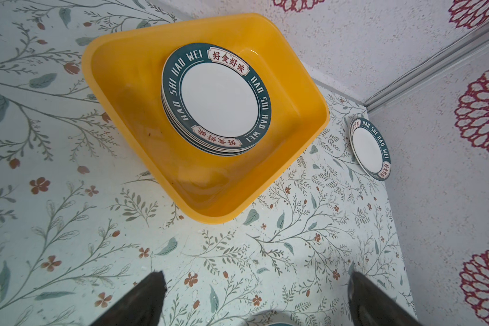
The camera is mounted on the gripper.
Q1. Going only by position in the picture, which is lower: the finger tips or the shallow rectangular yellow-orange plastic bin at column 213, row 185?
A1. The finger tips are lower in the picture.

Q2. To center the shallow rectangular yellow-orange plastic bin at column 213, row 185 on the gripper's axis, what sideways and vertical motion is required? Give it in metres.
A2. Go 0.064 m left and 0.068 m down.

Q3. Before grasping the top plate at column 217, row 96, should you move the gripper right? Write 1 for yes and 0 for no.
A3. 0

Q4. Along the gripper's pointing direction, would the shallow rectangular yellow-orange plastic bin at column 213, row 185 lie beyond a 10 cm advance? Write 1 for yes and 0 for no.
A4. 1

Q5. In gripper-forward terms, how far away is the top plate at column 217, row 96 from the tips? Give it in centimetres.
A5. Still 27.8 cm.

